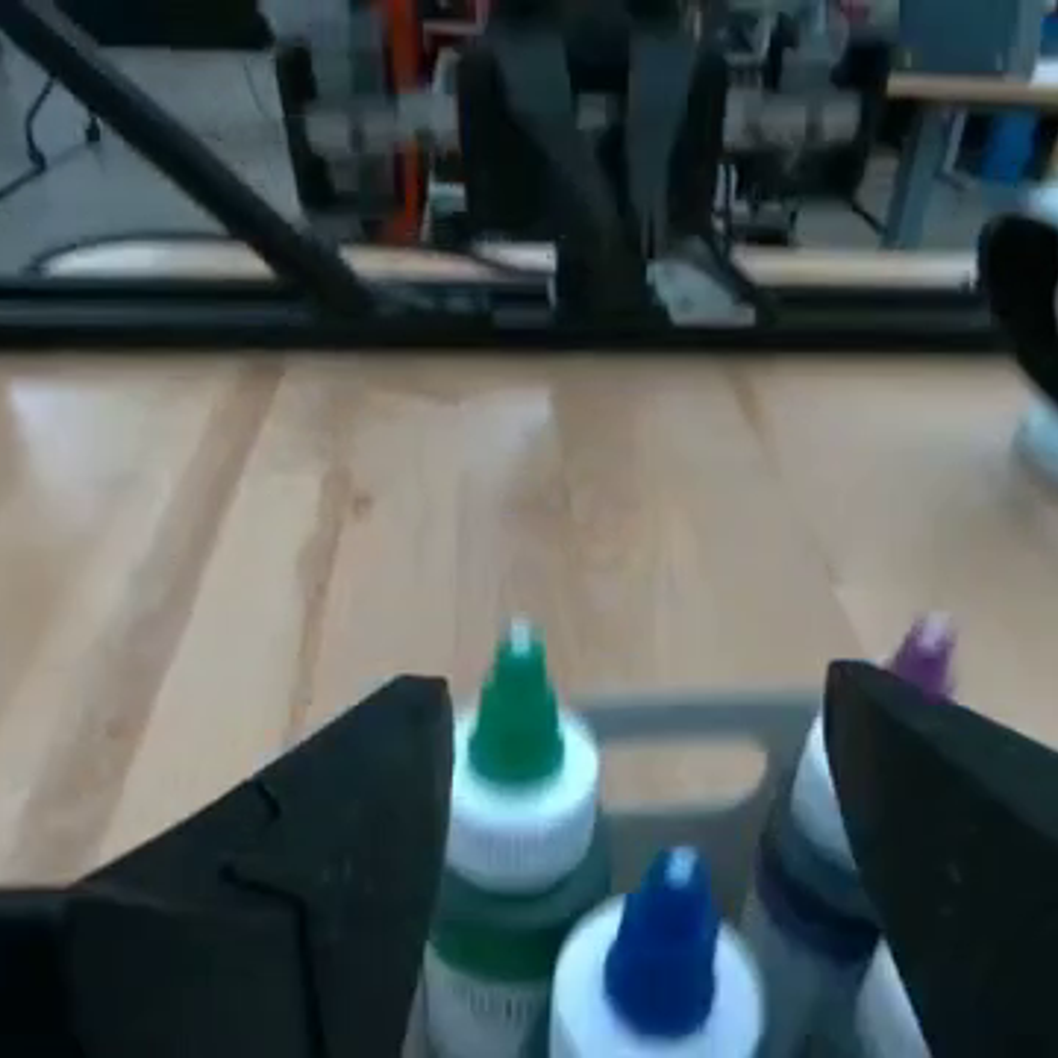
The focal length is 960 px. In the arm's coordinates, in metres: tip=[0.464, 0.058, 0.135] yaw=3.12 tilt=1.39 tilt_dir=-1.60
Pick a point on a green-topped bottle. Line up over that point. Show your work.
Green-topped bottle: pixel (524, 862)
Where the gripper would land: (627, 917)
Offset right in the image ≈ -0.014 m
Offset up in the image ≈ 0.015 m
Image right, in the arm's axes = (cos(yaw), sin(yaw)) = (cos(3.12), sin(3.12)) = (-1.000, 0.022)
Image up, in the arm's axes = (-sin(yaw), cos(yaw)) = (-0.022, -1.000)
Move = offset right × image right + offset up × image up = -0.014 × (-1.000, 0.022) + 0.015 × (-0.022, -1.000) = (0.014, -0.015) m
Goal = tip + move = (0.464, 0.058) + (0.014, -0.015) = (0.478, 0.043) m
Distance to move = √(0.014² + (-0.015)²) = 0.021 m
Already lined up (within 0.02 m)? 0.021 ≥ 0.02, so no
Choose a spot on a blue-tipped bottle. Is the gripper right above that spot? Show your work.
Blue-tipped bottle: pixel (653, 971)
Where the gripper would land: (627, 917)
Offset right in the image ≈ 0.002 m
Offset up in the image ≈ -0.013 m
Image right, in the arm's axes = (cos(yaw), sin(yaw)) = (cos(3.12), sin(3.12)) = (-1.000, 0.022)
Image up, in the arm's axes = (-sin(yaw), cos(yaw)) = (-0.022, -1.000)
Move = offset right × image right + offset up × image up = 0.002 × (-1.000, 0.022) + (-0.013) × (-0.022, -1.000) = (-0.002, 0.013) m
Goal = tip + move = (0.464, 0.058) + (-0.002, 0.013) = (0.462, 0.071) m
Distance to move = √((-0.002)² + 0.013²) = 0.013 m
Lined up (within 0.02 m)? 0.013 < 0.02, so yes
